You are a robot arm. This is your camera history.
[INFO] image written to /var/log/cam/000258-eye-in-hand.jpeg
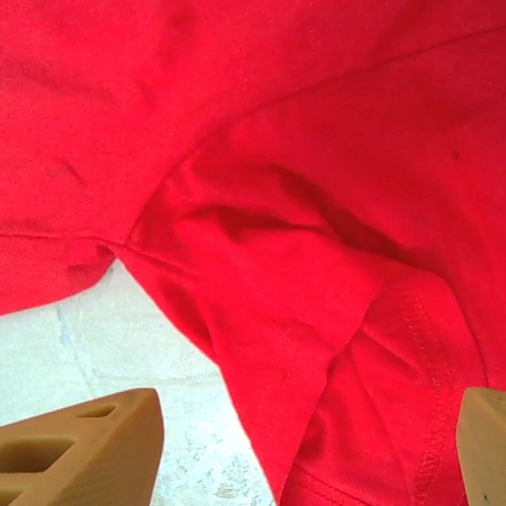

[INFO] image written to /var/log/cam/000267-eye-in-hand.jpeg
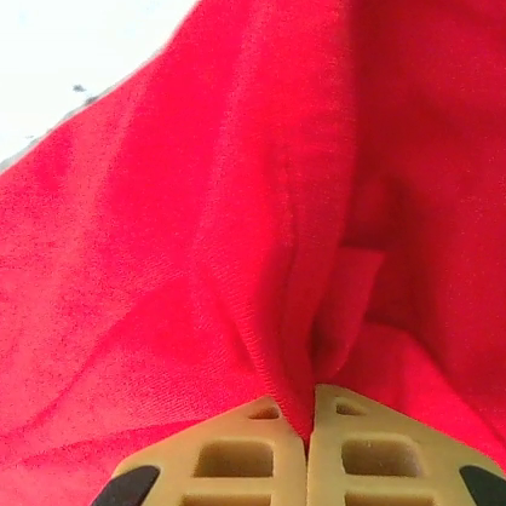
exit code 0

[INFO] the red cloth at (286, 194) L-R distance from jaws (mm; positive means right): -5
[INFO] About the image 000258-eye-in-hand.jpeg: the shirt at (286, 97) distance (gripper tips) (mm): 110
